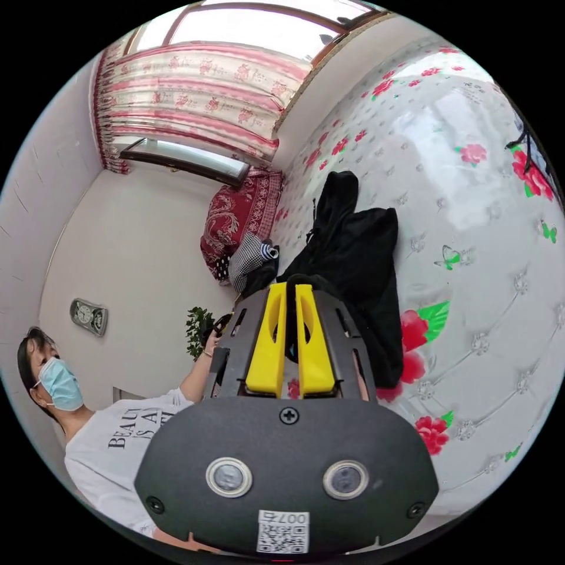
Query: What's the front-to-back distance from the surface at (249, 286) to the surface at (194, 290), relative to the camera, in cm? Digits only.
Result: 63.6
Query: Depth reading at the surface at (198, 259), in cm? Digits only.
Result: 201.7
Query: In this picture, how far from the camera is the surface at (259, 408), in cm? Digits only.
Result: 4.8
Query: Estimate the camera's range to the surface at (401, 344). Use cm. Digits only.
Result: 30.9
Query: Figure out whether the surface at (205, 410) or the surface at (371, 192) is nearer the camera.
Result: surface at (205, 410)
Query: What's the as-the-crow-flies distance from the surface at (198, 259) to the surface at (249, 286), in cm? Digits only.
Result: 118.2
